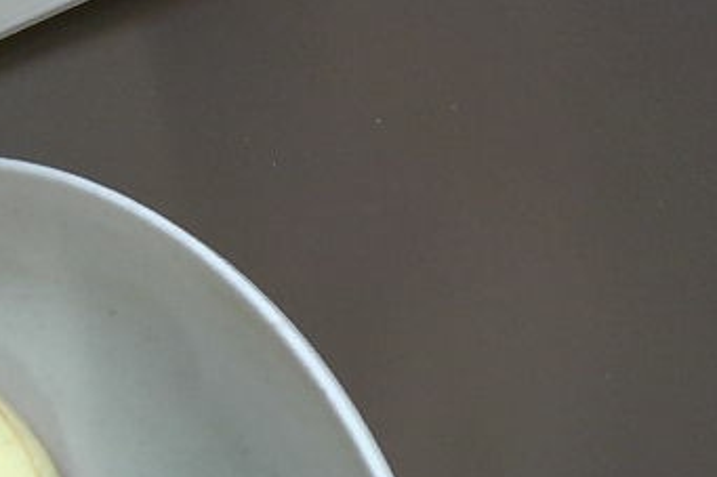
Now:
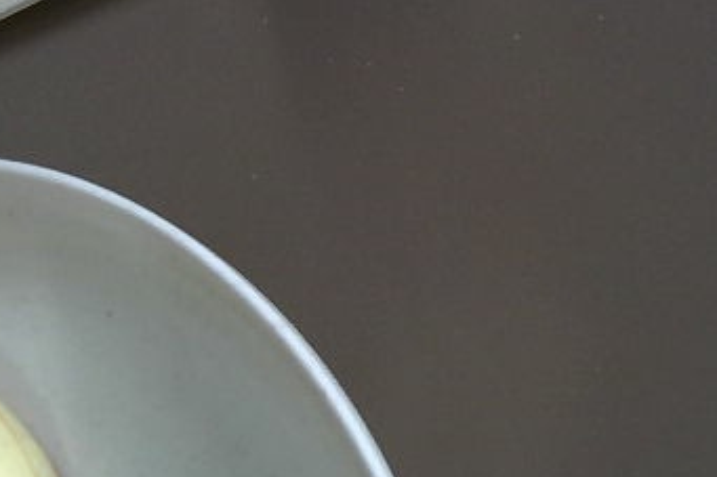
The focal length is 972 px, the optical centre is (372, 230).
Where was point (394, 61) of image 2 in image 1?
[269, 139]
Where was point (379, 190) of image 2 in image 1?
[255, 261]
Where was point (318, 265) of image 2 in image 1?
hidden
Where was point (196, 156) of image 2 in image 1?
hidden
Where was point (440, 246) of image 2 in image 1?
[309, 317]
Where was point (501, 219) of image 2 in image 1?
[364, 294]
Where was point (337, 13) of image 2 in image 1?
[217, 90]
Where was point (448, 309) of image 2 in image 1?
hidden
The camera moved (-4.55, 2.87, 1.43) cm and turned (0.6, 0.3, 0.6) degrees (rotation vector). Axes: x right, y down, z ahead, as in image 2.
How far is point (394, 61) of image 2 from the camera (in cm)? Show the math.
In image 1: (269, 139)
Lens distortion: small
With the camera's turn undone = (269, 139) rotated by (-0.6, -0.3, -0.6) degrees = (263, 150)
Shift in x = 263 - 394 = -131 px
Pixels from centre = 263 - 372 = -109 px
Depth = (focal length × move right - pixels from centre × move ahead) / shift = (972 × (-4.55) - (-109) × 1.43) / (-131) = (-4422.6 - (-155.87)) / (-131) = -4266.73 / (-131) = 32.6 cm
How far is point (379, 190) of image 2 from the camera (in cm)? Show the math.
In image 1: (255, 261)
Lens distortion: small
With the camera's turn undone = (255, 261) rotated by (-0.6, -0.3, -0.6) degrees = (250, 272)
Shift in x = 250 - 379 = -129 px
Pixels from centre = 250 - 372 = -122 px
Depth = (focal length × move right - pixels from centre × move ahead) / shift = (972 × (-4.55) - (-122) × 1.43) / (-129) = (-4422.6 - (-174.46)) / (-129) = -4248.14 / (-129) = 32.9 cm
